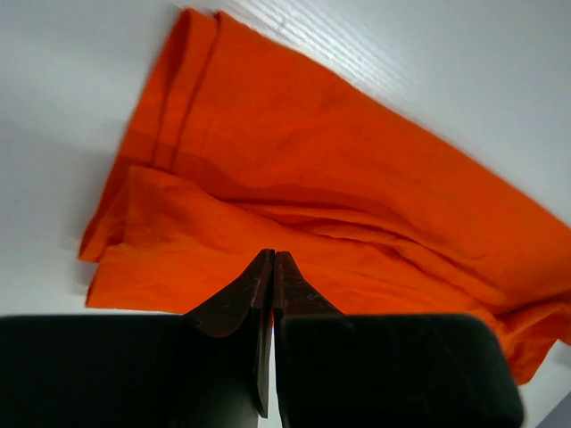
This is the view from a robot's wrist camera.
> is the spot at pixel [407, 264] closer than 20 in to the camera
Yes.
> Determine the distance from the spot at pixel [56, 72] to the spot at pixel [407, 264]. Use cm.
About 28.7 cm.
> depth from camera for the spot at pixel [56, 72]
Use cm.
About 17.1 cm.
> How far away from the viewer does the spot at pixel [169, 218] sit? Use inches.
About 7.6 in.
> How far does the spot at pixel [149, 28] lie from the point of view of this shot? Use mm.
About 176 mm.
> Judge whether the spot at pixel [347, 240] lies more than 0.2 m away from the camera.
Yes.
